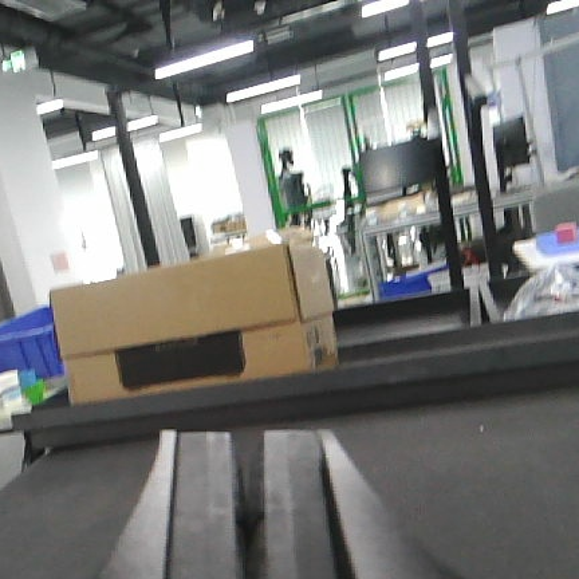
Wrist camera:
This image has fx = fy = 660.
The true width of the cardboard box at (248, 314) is 21 cm.
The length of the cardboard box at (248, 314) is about 51 cm.
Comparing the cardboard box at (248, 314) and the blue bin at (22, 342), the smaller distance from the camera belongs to the cardboard box.
